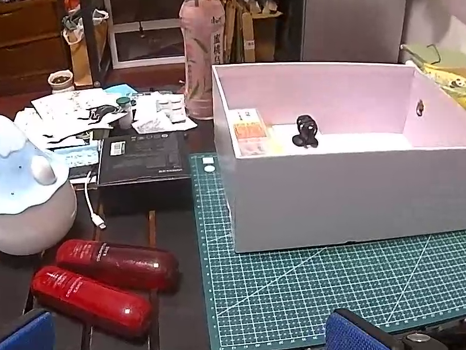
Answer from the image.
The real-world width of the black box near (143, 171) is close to 0.100 m.
